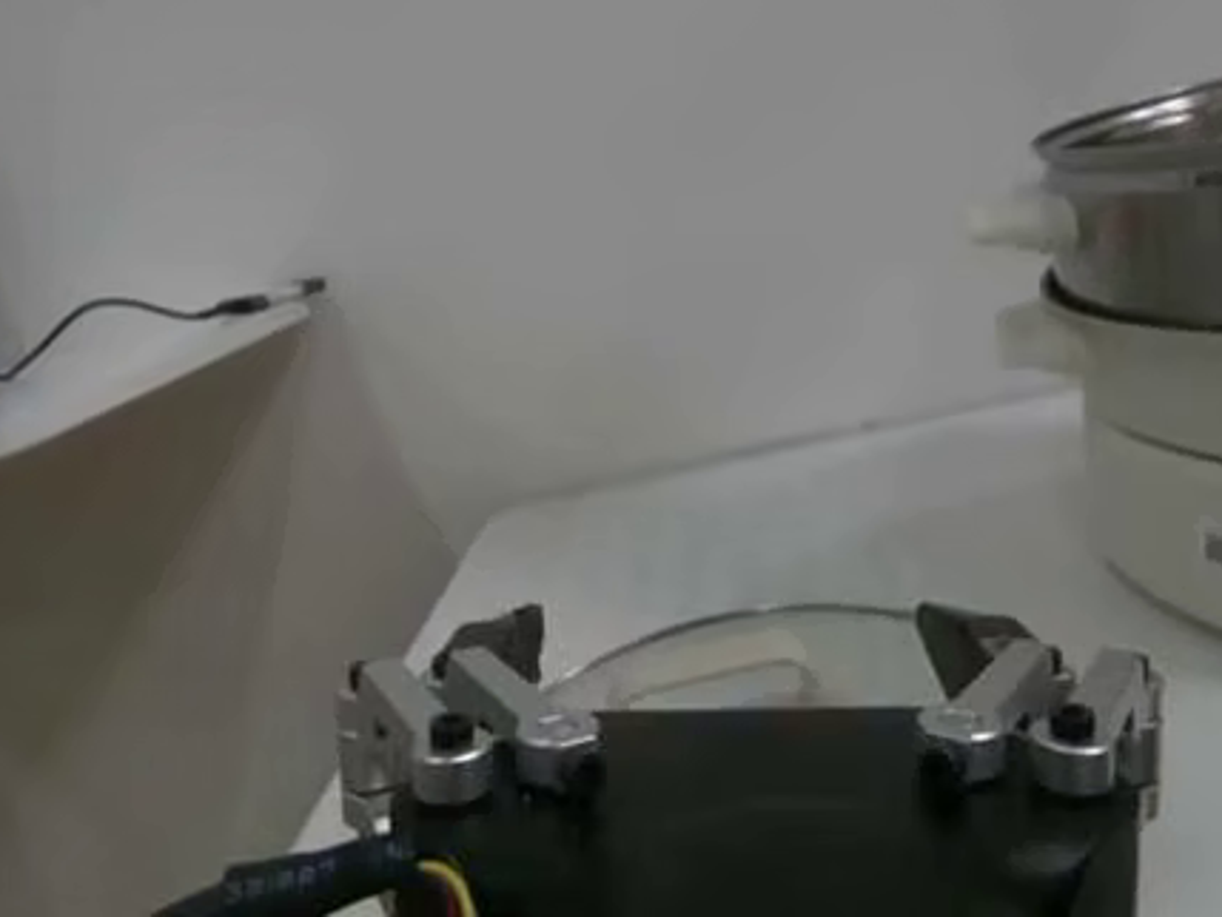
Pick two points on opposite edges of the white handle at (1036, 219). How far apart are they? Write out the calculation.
True span ≈ 4.6 cm
Opposite edges: (972, 219), (1075, 219)
Span in pixels = 1075 - 972 = 103 px
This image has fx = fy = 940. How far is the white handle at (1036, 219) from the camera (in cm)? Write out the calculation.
Distance from the camera = focal length × true span / span in pixels = 940 × 4.6 / 103 = 42.0 cm
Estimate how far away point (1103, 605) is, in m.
0.459
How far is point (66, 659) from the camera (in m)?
0.873
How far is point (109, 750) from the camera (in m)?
0.899
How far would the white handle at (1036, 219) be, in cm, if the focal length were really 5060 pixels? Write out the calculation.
Distance from the camera = focal length × true span / span in pixels = 5060 × 4.6 / 103 = 226.0 cm
